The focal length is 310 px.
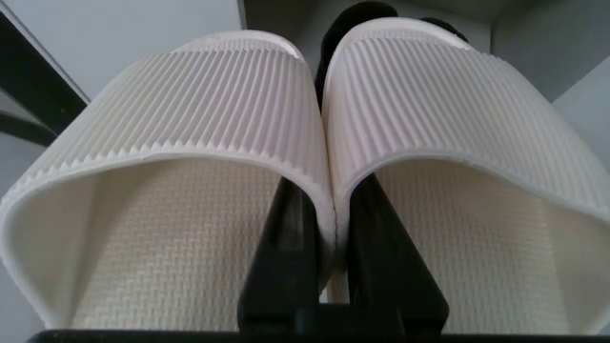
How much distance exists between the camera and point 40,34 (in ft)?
1.257

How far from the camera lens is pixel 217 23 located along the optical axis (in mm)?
336

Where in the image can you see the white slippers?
(229, 114)
